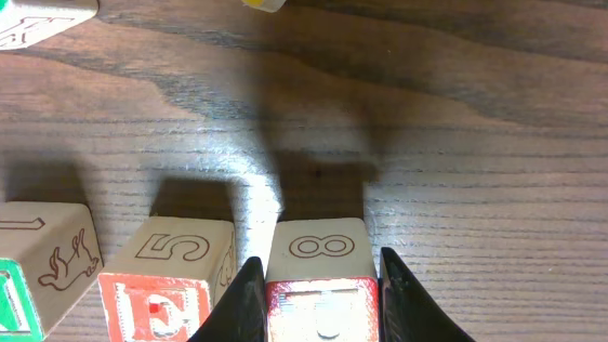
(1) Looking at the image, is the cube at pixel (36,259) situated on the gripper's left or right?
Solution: Looks like left.
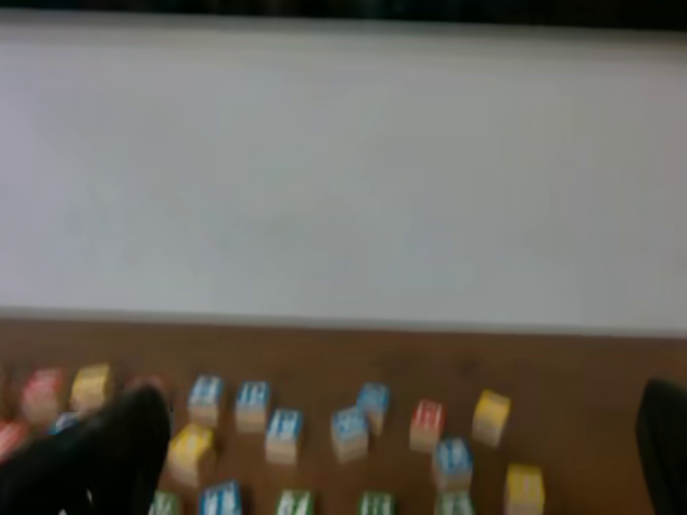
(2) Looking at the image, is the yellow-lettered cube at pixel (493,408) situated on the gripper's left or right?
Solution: Looks like right.
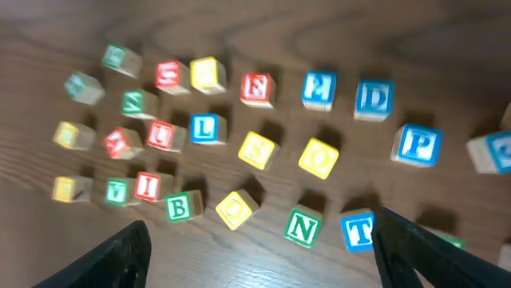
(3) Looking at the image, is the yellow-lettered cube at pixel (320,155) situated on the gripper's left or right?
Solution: Looks like right.
